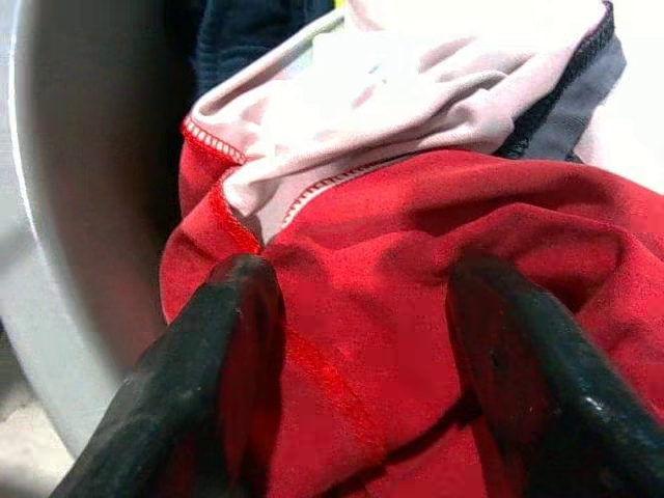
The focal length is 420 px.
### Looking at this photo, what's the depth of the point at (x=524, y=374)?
Around 66 millimetres.

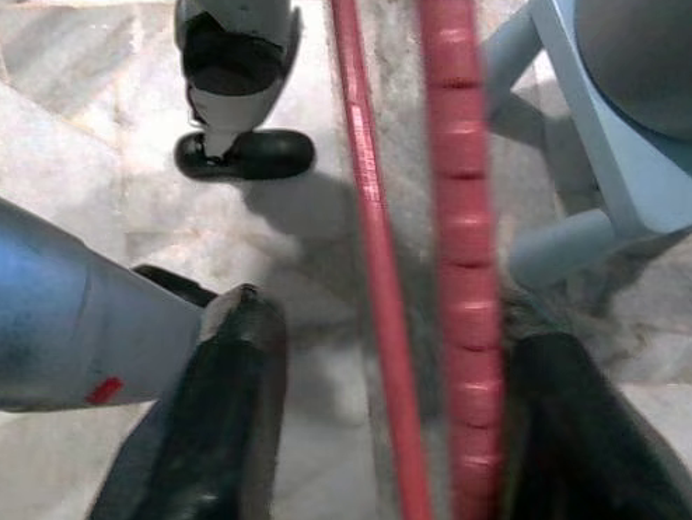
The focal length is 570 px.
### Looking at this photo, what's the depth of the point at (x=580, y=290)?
Around 824 millimetres.

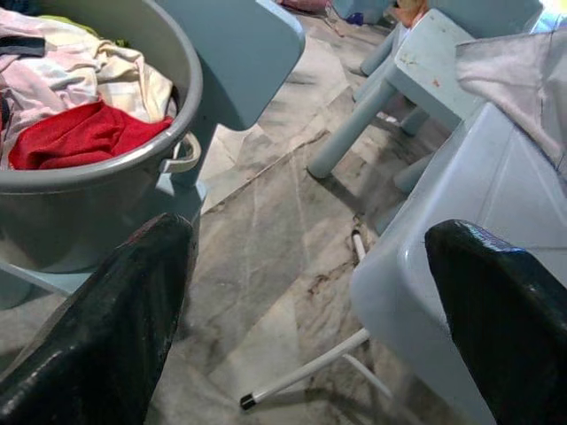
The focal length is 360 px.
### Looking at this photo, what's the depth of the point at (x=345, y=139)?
Around 1124 millimetres.

